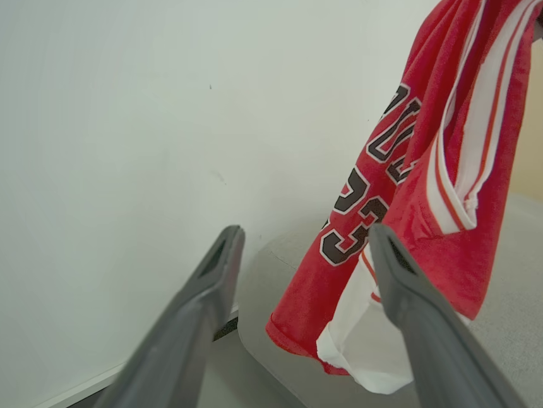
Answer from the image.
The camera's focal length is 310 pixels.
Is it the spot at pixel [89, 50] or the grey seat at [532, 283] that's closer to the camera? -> the spot at pixel [89, 50]
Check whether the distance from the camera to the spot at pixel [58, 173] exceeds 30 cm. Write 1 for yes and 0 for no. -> 1
